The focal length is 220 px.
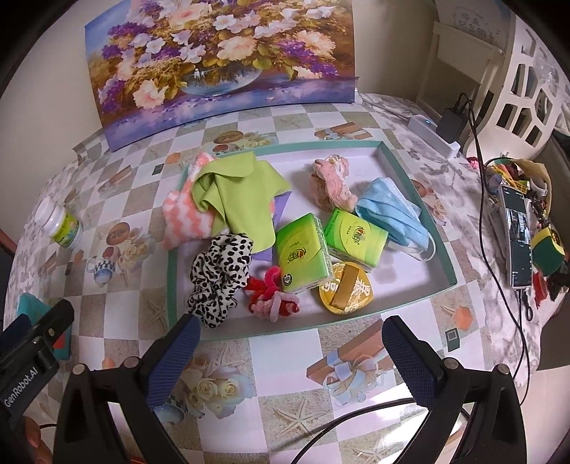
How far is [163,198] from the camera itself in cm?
28.4

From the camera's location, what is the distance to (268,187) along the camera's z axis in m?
0.216

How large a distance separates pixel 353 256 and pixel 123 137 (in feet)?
1.825

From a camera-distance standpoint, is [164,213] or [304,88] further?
[304,88]

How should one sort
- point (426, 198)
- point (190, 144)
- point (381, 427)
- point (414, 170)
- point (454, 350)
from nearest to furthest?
point (381, 427) < point (454, 350) < point (426, 198) < point (414, 170) < point (190, 144)

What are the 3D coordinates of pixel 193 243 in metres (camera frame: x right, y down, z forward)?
(-0.114, -0.009, 0.243)

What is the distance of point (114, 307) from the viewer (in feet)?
0.688

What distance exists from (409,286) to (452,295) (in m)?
0.068

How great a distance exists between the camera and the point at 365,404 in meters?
0.163

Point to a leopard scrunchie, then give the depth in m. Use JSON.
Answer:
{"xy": [221, 278], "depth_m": 0.194}

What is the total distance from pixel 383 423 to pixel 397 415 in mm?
16

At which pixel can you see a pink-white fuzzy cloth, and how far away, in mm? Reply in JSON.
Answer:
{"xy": [182, 225], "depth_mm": 195}

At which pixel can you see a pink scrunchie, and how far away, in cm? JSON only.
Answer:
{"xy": [333, 182], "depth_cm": 22.0}

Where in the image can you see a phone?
(518, 236)

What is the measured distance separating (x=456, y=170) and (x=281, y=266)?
0.382m

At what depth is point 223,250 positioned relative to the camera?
0.583 feet

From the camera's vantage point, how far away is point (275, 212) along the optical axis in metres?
0.242

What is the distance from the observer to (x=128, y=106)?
30.7 cm

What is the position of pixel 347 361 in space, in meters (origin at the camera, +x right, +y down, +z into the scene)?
(0.056, 0.105, 0.185)

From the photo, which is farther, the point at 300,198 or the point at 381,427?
the point at 300,198

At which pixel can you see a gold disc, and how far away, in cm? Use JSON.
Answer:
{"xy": [347, 291], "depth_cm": 19.6}

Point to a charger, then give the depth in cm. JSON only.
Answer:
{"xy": [451, 125], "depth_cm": 27.4}

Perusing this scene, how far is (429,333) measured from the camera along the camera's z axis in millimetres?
191
